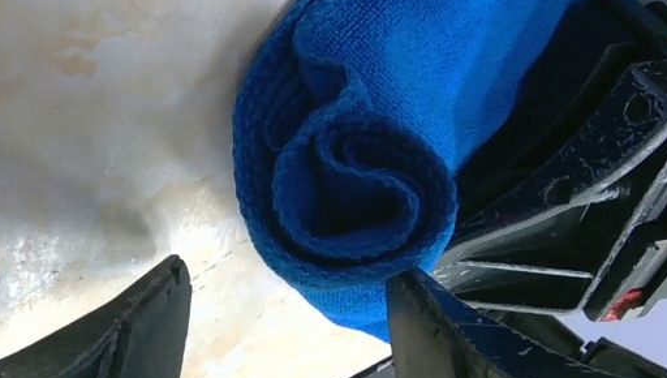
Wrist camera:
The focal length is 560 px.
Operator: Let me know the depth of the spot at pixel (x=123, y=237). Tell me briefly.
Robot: The camera is separated from the spot at pixel (x=123, y=237) by 5 in.
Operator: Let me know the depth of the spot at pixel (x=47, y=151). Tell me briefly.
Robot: The camera is separated from the spot at pixel (x=47, y=151) by 4 in.
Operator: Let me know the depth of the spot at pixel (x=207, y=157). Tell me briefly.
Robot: The camera is separated from the spot at pixel (x=207, y=157) by 6 in.
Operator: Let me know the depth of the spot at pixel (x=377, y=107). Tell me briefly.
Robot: The camera is separated from the spot at pixel (x=377, y=107) by 6 in.
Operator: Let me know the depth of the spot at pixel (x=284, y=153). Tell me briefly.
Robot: The camera is separated from the spot at pixel (x=284, y=153) by 5 in.
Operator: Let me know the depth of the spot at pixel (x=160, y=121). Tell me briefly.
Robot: The camera is separated from the spot at pixel (x=160, y=121) by 5 in.
